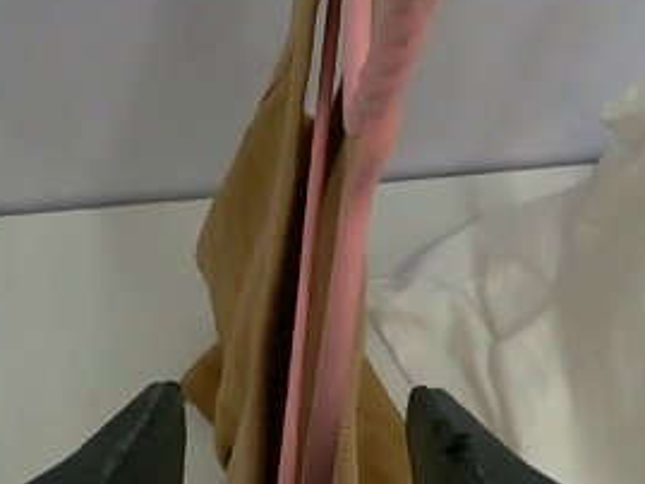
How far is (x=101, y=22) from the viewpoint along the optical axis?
1.391 feet

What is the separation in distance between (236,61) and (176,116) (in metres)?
0.06

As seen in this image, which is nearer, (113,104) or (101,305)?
(113,104)

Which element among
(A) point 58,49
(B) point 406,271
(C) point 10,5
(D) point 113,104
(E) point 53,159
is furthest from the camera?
(B) point 406,271

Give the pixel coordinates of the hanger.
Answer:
[351,298]

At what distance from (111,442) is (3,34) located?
1.142 feet

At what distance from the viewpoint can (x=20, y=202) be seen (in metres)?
0.56

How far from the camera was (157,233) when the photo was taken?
1.897 ft

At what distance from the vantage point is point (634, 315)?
45.1 cm

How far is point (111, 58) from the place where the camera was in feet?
1.47

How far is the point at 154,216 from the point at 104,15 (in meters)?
0.18

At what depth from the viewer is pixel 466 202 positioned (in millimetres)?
609

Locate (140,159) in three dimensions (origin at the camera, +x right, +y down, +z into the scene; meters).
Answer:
(-0.105, -0.047, 0.539)

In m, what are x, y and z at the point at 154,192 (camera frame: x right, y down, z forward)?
(-0.104, -0.030, 0.581)

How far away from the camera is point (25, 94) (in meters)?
0.47

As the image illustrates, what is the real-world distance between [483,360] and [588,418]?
70 millimetres

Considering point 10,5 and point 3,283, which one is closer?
point 10,5

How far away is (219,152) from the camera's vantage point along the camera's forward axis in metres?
0.55
